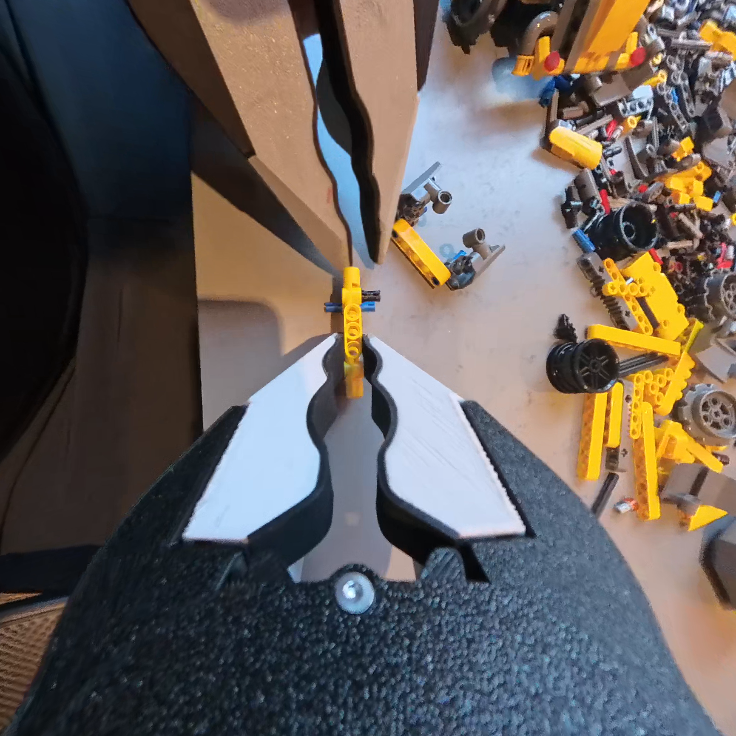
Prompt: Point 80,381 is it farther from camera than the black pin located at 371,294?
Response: Yes.

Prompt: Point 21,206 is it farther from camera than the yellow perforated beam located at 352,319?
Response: Yes.

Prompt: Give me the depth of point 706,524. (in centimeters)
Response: Roughly 23.3 cm.

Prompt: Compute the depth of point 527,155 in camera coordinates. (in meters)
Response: Roughly 0.213 m.

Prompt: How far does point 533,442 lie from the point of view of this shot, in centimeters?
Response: Roughly 19.8 cm.

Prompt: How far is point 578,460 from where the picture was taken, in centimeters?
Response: Roughly 20.7 cm.

